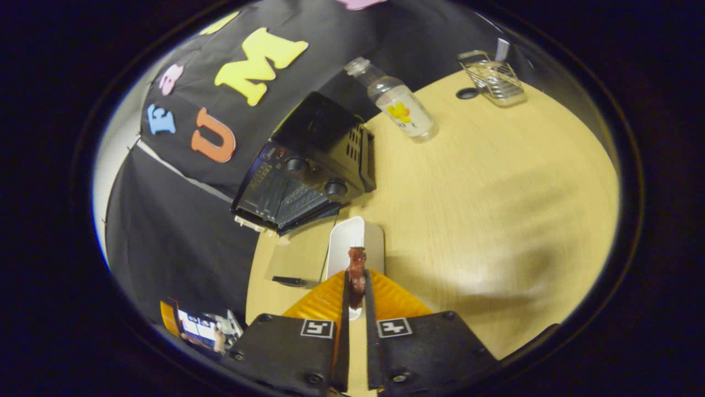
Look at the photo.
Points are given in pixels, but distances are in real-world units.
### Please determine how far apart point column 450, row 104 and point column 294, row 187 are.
My estimate is 51.2 centimetres.

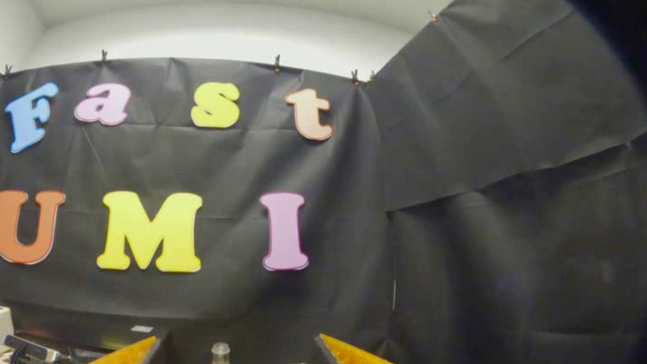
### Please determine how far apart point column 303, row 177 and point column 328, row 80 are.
My estimate is 70.0 centimetres.

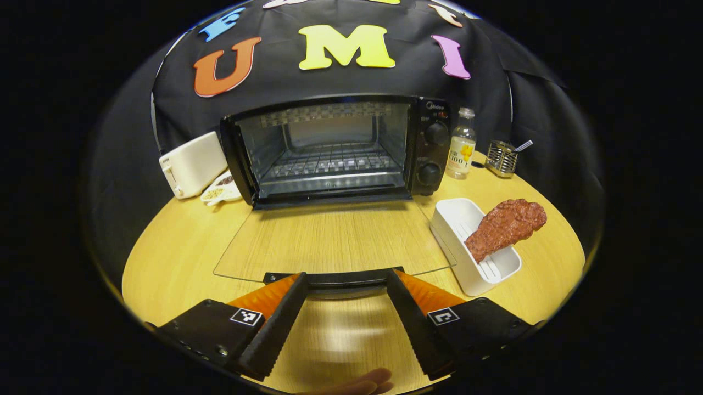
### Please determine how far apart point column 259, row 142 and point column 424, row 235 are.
My estimate is 31.5 centimetres.

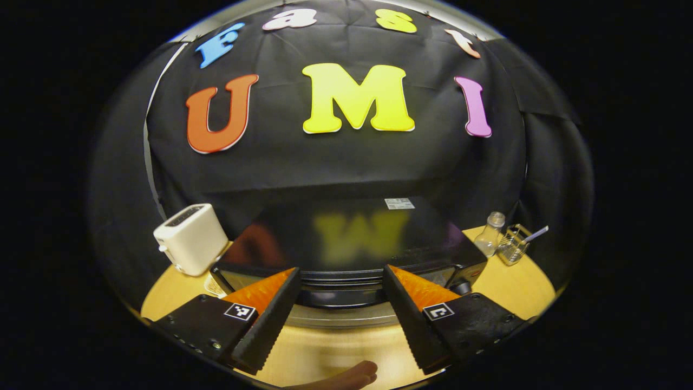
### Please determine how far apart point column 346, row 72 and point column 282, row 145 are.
My estimate is 32.3 centimetres.

